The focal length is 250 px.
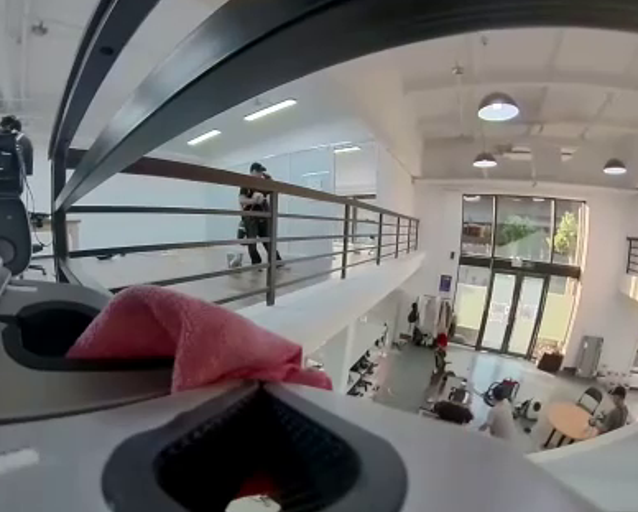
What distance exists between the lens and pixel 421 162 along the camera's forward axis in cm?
646.4

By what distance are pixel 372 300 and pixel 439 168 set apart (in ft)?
16.63

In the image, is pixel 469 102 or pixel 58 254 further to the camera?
pixel 469 102

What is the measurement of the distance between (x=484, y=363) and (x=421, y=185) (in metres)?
4.92

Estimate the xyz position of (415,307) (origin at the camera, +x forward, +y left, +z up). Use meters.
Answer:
(6.942, -2.721, -1.400)

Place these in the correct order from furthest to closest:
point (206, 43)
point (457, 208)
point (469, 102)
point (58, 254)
1. point (457, 208)
2. point (469, 102)
3. point (58, 254)
4. point (206, 43)

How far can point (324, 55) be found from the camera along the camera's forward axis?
11.4 centimetres

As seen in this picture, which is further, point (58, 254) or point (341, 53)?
point (58, 254)

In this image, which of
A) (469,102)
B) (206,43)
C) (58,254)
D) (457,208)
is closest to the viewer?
(206,43)

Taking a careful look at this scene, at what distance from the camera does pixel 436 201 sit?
21.798 ft

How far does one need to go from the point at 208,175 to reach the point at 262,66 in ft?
3.88

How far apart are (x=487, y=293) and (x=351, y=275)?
5495mm

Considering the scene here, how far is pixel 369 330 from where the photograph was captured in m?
4.01

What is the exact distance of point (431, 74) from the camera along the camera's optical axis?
142.72 inches

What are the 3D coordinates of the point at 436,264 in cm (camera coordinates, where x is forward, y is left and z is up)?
(677.1, -322.6, -21.2)

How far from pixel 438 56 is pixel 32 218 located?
5.14 m

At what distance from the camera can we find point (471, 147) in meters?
5.85

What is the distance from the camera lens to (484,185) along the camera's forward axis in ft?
19.34

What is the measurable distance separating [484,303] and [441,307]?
49.27 inches

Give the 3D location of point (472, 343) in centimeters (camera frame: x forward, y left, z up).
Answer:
(658.8, -443.4, -238.8)

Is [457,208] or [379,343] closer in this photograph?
[379,343]

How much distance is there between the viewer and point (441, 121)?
16.767ft

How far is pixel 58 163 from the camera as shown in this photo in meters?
0.47
